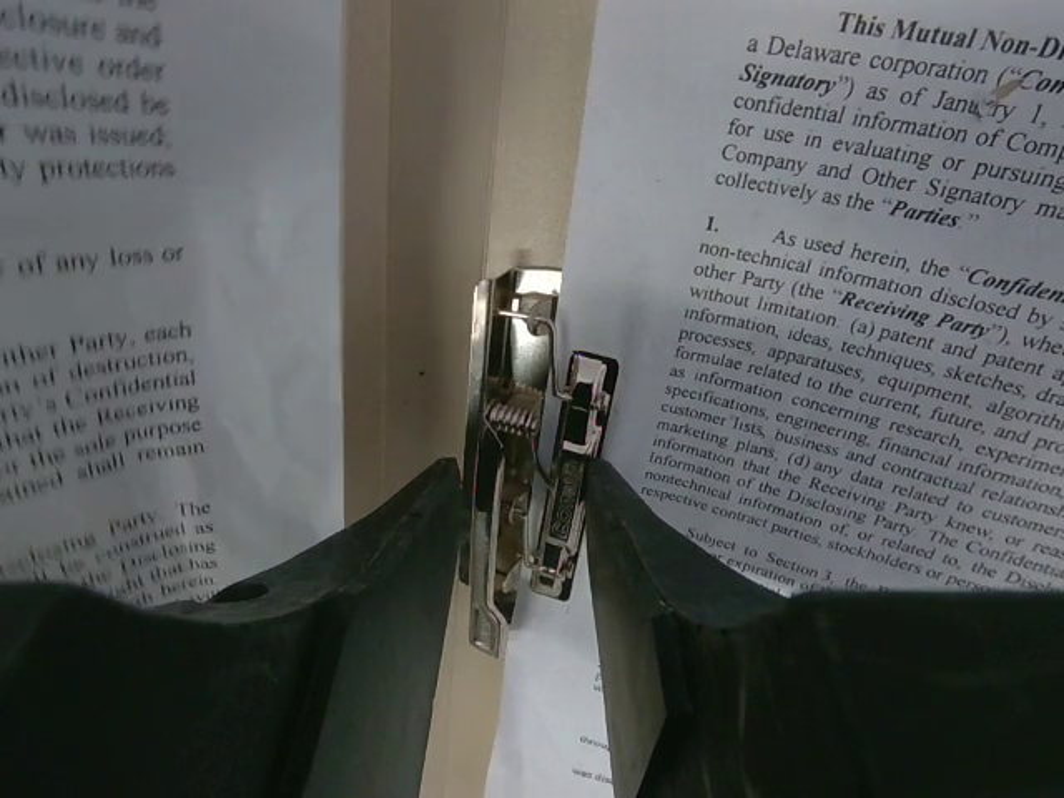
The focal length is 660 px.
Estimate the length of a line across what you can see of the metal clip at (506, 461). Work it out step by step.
Actual size ≈ 2.6 cm
Opposite edges: (464, 459), (583, 465)
Size in pixels = √((583 − 464)² + (465 − 459)²) = 119 px
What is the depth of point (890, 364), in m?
0.109
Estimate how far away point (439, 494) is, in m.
0.123
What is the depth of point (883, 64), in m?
0.092
